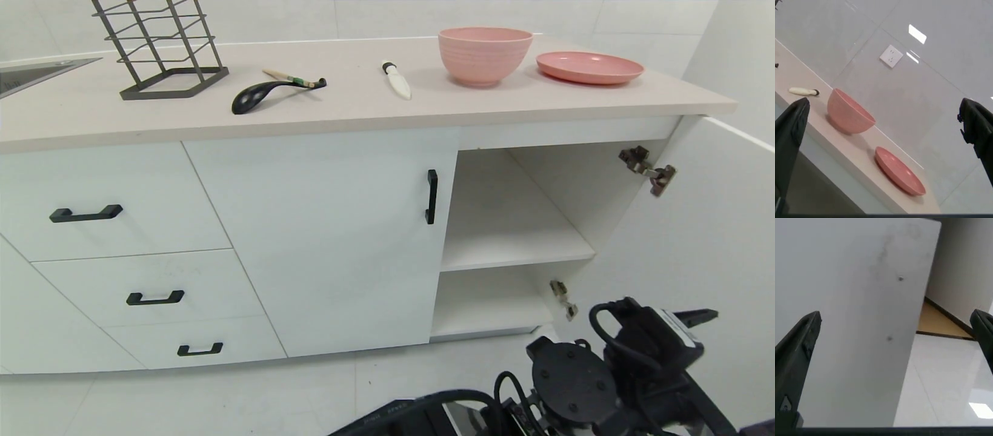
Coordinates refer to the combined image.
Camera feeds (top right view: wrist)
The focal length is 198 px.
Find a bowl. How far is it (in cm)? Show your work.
Pixel: (849, 115)
Edges: (828, 101), (865, 130)
Span in pixels = sqrt((865 - 828)**2 + (130 - 101)**2) = 47 px
True span ~ 11.8 cm
Depth = focal length * true span / span in pixels = 198 * 11.8 / 47 = 49.7 cm
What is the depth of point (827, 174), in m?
0.387
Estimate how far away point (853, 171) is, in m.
0.371
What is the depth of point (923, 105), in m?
0.884
